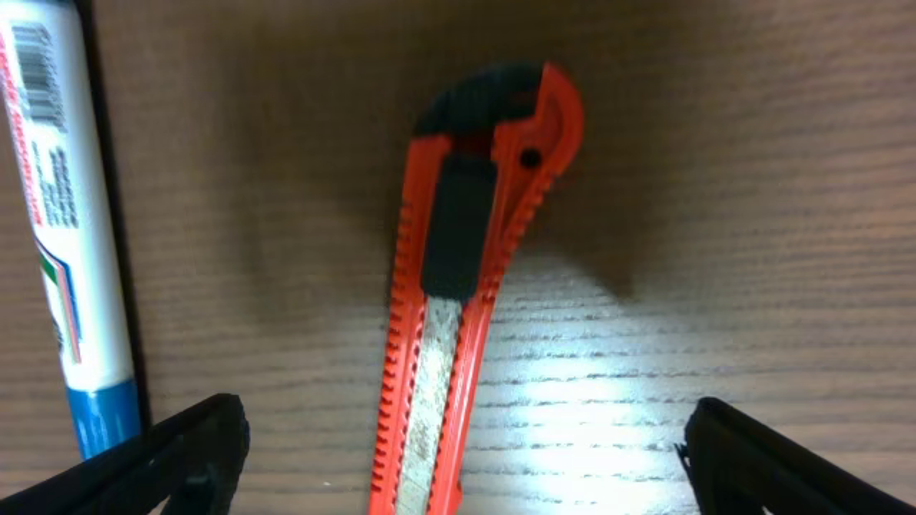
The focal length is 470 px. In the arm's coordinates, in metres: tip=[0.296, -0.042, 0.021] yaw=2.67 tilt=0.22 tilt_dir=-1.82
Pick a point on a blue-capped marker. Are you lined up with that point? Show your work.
Blue-capped marker: at (43, 52)
Going straight down, the gripper lands at: (462, 368)
Gap right in the picture ≈ -0.092 m
Gap up in the picture ≈ 0.074 m
Picture right, in the arm's axes = (cos(yaw), sin(yaw)) = (cos(2.67), sin(2.67)) = (-0.891, 0.454)
Picture up, in the arm's axes = (-sin(yaw), cos(yaw)) = (-0.454, -0.891)
Move = gap right · picture right + gap up · picture up = -0.092 · (-0.891, 0.454) + 0.074 · (-0.454, -0.891) = (0.048, -0.108) m
Goal = tip + move = (0.296, -0.042) + (0.048, -0.108) = (0.344, -0.150) m
Distance to move = √(0.048² + (-0.108)²) = 0.118 m
Lined up (within 0.02 m)? 0.118 ≥ 0.02, so no
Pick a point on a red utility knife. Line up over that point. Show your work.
Red utility knife: at (497, 135)
Going straight down, the gripper lands at: (462, 368)
Gap right in the picture ≈ 0.008 m
Gap up in the picture ≈ 0.058 m
Picture right, in the arm's axes = (cos(yaw), sin(yaw)) = (cos(2.67), sin(2.67)) = (-0.891, 0.454)
Picture up, in the arm's axes = (-sin(yaw), cos(yaw)) = (-0.454, -0.891)
Move = gap right · picture right + gap up · picture up = 0.008 · (-0.891, 0.454) + 0.058 · (-0.454, -0.891) = (-0.033, -0.048) m
Goal = tip + move = (0.296, -0.042) + (-0.033, -0.048) = (0.263, -0.090) m
Distance to move = √((-0.033)² + (-0.048)²) = 0.058 m
Lined up to begin with (within 0.02 m)? 0.058 ≥ 0.02, so no
